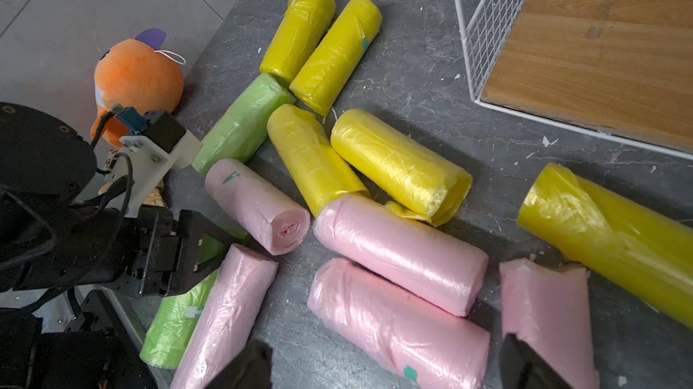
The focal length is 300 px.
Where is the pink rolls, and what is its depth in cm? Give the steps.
Position in the image: (396, 330)
Opposite edges: (310, 290), (484, 377)
Span in the image = √((484 − 310)² + (377 − 290)²) = 195 px
Real span ≈ 13.7 cm
Distance = focal length × real span / span in the image = 300 × 13.7 / 195 = 21.1 cm
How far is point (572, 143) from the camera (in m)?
0.251
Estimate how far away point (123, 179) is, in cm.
24.1
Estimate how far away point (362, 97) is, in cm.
36.0
